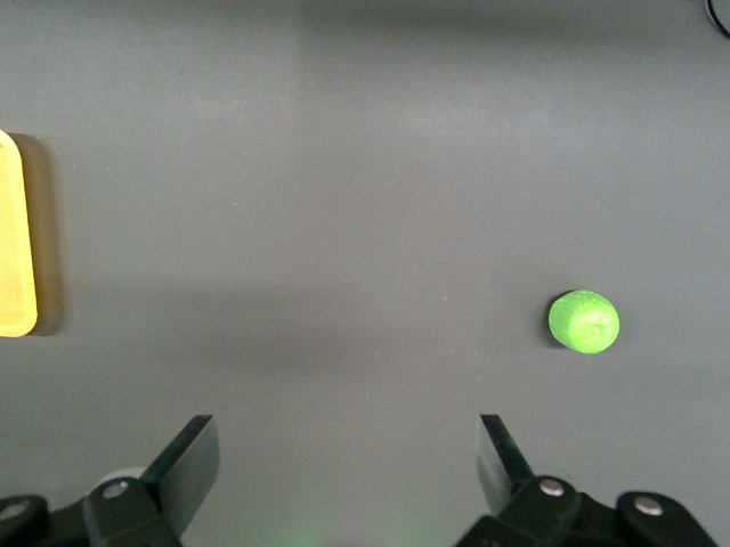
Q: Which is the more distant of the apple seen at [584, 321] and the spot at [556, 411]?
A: spot at [556, 411]
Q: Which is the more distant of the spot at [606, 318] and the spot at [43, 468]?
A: spot at [43, 468]
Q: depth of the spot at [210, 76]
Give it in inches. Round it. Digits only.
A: 21
